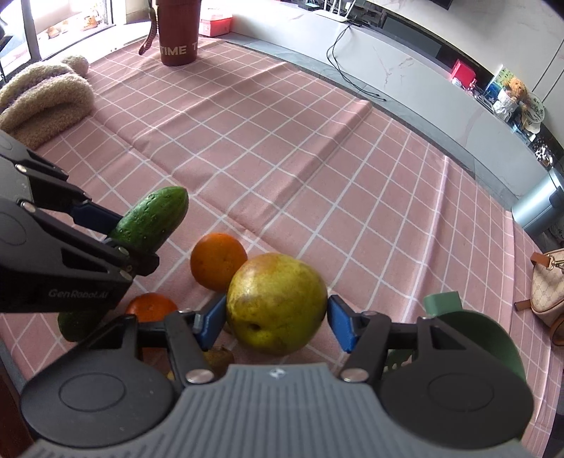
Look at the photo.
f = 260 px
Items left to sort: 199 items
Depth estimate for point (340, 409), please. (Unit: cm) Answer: 4.4
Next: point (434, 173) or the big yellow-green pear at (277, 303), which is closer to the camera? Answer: big yellow-green pear at (277, 303)
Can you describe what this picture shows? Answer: Two black grippers are over a pink checked tablecloth, one with a round yellow-green fruit and the other with a dark green vegetable, with orange fruits, a green container and a rolled towel nearby.
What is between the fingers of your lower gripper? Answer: A round yellow-green fruit
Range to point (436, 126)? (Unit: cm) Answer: 123.2
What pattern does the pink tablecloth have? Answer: A grid of pale lines
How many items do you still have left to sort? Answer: There are 199 items left to sort.
